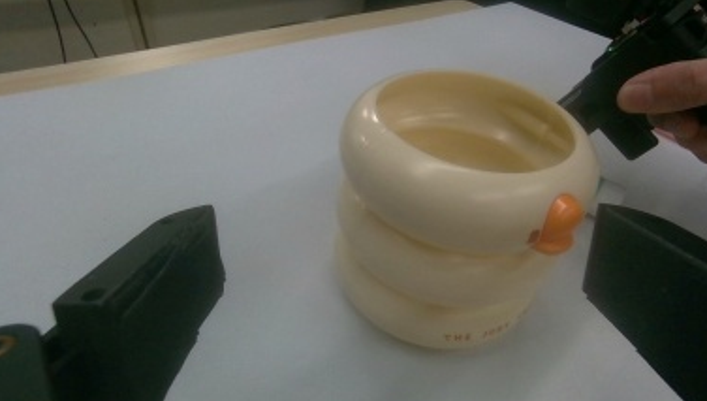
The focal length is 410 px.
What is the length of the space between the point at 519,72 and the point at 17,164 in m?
0.45

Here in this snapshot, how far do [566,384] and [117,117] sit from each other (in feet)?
1.13

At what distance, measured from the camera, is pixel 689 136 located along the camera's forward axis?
0.691ft

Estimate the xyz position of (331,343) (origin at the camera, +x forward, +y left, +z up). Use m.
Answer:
(0.192, 0.010, -0.067)

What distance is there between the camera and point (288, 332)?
195mm

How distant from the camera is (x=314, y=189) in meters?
0.27

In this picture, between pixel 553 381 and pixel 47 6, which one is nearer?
pixel 553 381

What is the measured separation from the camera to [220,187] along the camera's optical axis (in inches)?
10.53

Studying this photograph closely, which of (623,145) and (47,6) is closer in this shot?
(623,145)

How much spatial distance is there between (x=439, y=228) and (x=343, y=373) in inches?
3.44

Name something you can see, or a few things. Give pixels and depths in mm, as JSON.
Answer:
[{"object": "cream pot", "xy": [472, 339], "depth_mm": 177}]

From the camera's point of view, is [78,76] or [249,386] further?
[78,76]

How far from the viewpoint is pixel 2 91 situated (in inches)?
14.50

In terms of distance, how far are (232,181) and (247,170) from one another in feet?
0.05

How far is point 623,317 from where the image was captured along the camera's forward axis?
83 millimetres

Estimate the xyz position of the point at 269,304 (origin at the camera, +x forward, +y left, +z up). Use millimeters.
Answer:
(206, 42, -52)

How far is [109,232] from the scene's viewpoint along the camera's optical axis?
23.3 cm

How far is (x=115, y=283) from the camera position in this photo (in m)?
0.06
